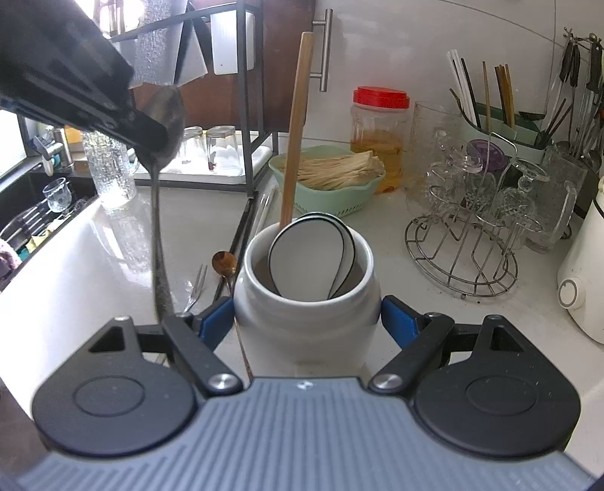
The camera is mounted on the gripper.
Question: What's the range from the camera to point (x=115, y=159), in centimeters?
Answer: about 38.6 centimeters

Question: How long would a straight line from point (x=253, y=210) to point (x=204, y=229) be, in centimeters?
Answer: about 7.9 centimeters

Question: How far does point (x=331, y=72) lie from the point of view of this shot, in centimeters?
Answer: about 43.0 centimeters

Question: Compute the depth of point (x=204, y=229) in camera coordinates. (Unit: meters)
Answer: about 0.373 meters

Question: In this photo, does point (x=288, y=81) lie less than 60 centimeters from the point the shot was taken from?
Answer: yes

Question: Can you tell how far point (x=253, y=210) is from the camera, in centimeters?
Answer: about 40.8 centimeters

